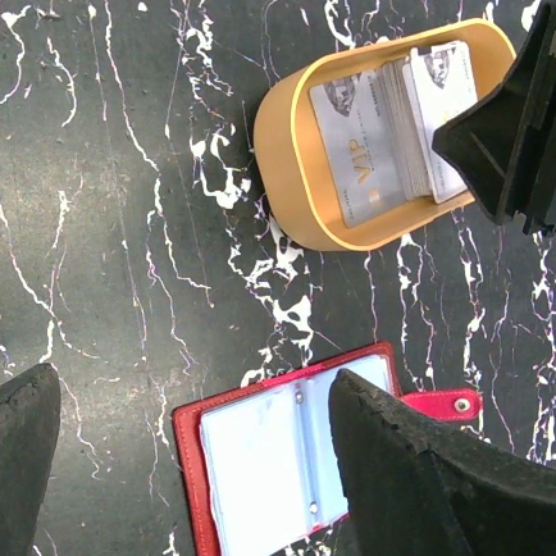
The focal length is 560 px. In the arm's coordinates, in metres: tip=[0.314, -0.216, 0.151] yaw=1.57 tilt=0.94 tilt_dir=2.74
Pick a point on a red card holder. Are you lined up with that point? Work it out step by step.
Red card holder: at (454, 404)
Where the gripper would land if lowered straight down: (63, 340)
Offset right in the picture ≈ 0.252 m
Offset up in the picture ≈ -0.052 m
Picture right, in the arm's axes = (cos(yaw), sin(yaw)) = (cos(1.57), sin(1.57)) = (0.001, 1.000)
Picture up, in the arm's axes = (-sin(yaw), cos(yaw)) = (-1.000, 0.001)
Move = offset right * picture right + offset up * picture up = 0.252 * (0.001, 1.000) + (-0.052) * (-1.000, 0.001) = (0.052, 0.252) m
New position = tip + move = (0.314, -0.216) + (0.052, 0.252) = (0.366, 0.036) m
Distance to move = sqrt(0.052^2 + 0.252^2) = 0.257 m
Lined up (within 0.02 m)? 0.257 >= 0.02, so no
